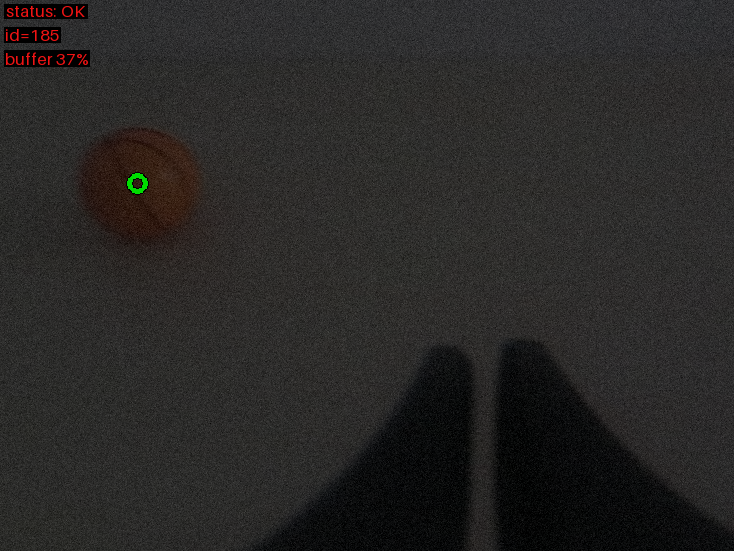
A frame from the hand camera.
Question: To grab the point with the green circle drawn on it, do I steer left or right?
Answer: left

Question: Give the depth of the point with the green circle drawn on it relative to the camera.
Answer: 45.9 cm

